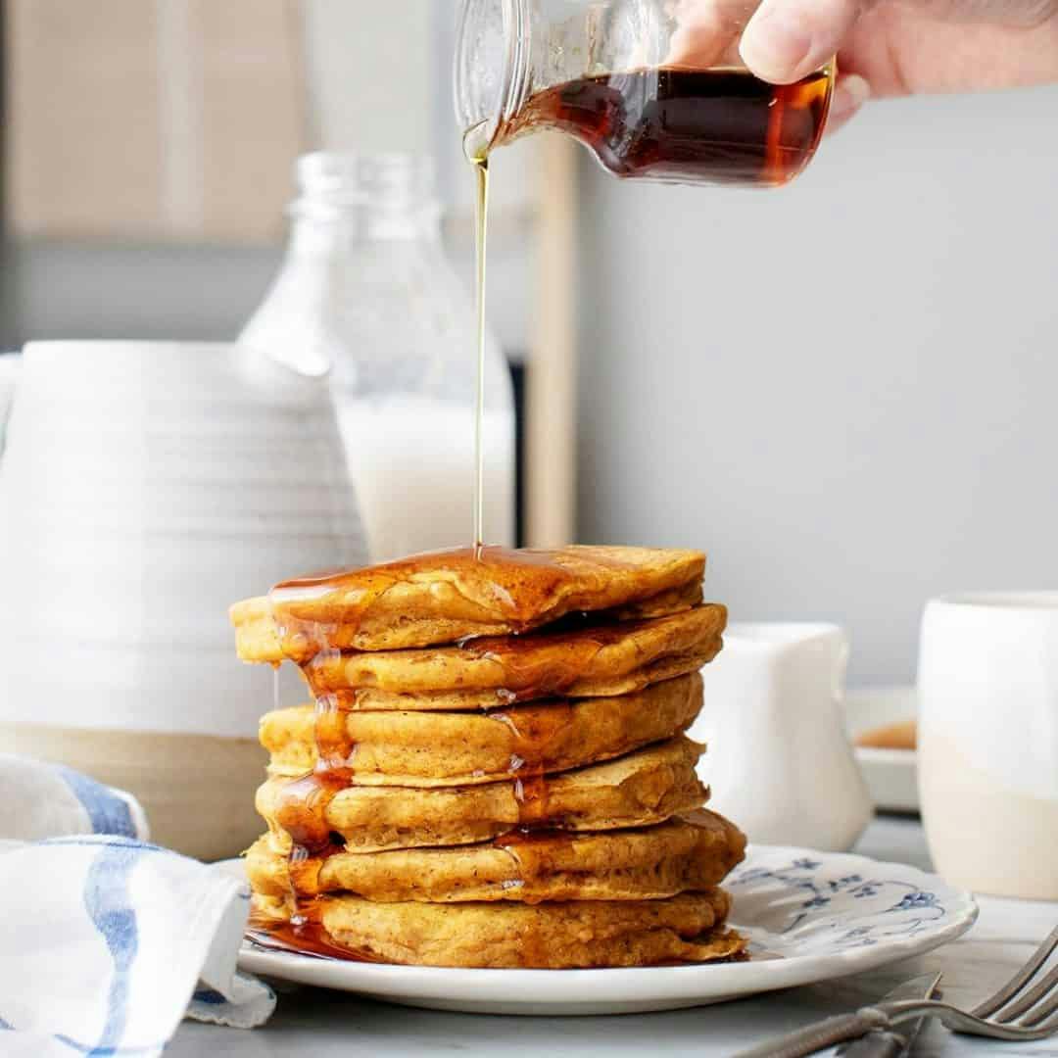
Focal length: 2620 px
Operator: What is the true length of the pancake seen at [517, 868], not its size in pixels? Answer in a sentence.
Robot: That's around 11.3 centimetres.
Operator: Calculate the distance from the top pancake seen at [462, 597] to the pancake seen at [517, 868]. Tell me briefly.
Robot: Straight line: 6.3 centimetres.
Operator: Longest visible extent of the plate rim? Tell me briefly.
Robot: Probably 15.8 centimetres.
Operator: Figure out the length of the top pancake seen at [462, 597]. Tell me briefly.
Robot: Around 11.1 centimetres long.
